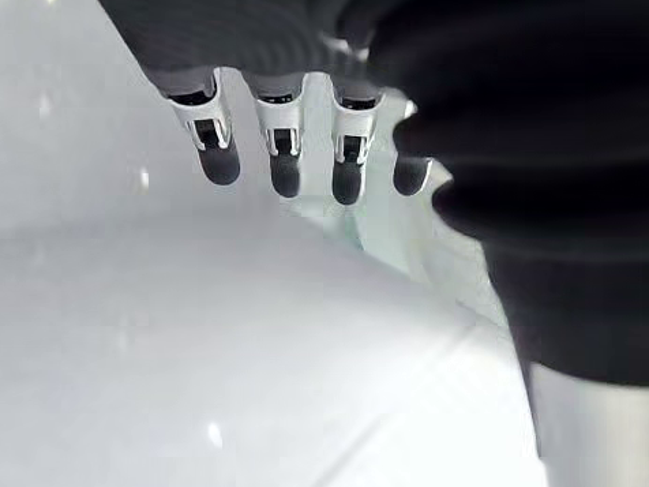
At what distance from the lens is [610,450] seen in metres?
0.061

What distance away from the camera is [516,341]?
73 mm

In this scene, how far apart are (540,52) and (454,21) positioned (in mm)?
11

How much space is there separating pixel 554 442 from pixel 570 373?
16 mm

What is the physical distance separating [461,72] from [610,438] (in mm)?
57

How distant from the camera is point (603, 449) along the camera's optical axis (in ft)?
0.201

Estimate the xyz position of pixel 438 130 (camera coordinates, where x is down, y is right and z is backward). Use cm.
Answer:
(-1.7, 1.7, -6.1)

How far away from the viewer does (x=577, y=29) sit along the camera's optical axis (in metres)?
0.044

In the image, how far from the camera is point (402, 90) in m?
0.065

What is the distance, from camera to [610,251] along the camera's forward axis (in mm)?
51

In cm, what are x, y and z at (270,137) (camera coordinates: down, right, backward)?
(-4.5, -2.3, -17.2)

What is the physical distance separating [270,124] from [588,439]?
14.1 cm

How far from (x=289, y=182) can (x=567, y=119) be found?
0.159 meters

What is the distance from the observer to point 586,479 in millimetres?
65

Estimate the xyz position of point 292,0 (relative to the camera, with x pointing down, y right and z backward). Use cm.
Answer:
(-3.9, -0.5, -6.5)

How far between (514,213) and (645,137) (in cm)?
1.8

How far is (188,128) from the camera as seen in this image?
0.475ft

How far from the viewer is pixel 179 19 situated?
7.5cm
